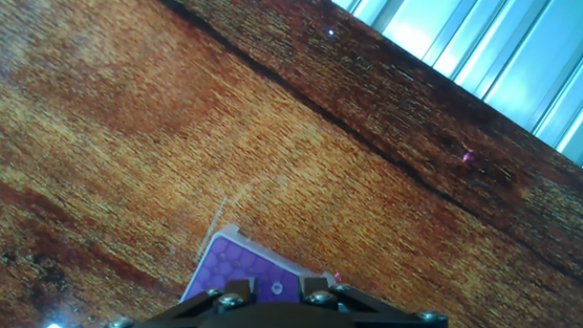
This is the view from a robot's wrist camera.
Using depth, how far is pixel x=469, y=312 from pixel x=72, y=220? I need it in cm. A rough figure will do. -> 27
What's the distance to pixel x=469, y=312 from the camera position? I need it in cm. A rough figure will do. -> 31
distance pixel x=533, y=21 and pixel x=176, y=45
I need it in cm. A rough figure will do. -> 23
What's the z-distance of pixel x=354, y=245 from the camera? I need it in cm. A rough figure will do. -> 31
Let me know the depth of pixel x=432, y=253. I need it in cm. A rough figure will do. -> 31
